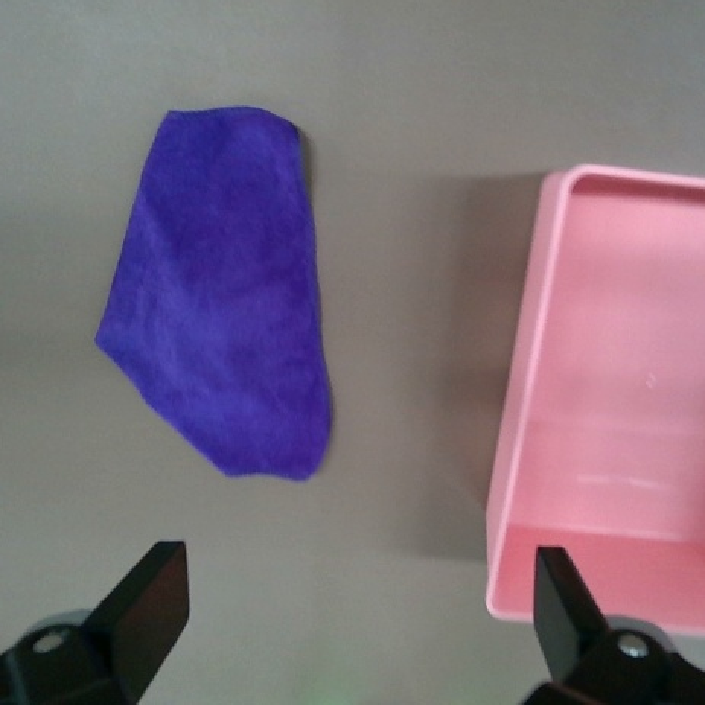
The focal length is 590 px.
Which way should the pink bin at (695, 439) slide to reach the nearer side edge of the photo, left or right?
right

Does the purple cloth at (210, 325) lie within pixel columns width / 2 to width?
no

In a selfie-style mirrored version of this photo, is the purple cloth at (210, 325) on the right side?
yes

